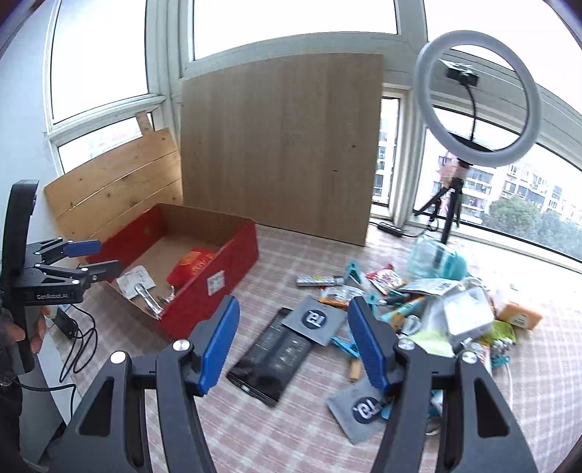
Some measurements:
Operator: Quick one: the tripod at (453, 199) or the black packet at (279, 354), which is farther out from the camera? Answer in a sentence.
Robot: Between the black packet at (279, 354) and the tripod at (453, 199), the greater distance from the camera belongs to the tripod.
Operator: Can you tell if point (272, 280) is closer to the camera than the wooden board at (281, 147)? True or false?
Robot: True
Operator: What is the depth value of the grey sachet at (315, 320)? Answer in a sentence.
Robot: The estimated depth of the grey sachet at (315, 320) from the camera is 31.6 centimetres.
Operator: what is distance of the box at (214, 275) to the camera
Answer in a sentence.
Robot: The camera sees the box at (214, 275) at a depth of 33.0 centimetres.
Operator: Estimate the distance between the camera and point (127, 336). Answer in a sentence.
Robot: From the lens, point (127, 336) is about 29.5 centimetres away.
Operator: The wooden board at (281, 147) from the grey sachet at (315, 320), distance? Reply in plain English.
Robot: Straight-line distance, the wooden board at (281, 147) to the grey sachet at (315, 320): 35.4 centimetres.
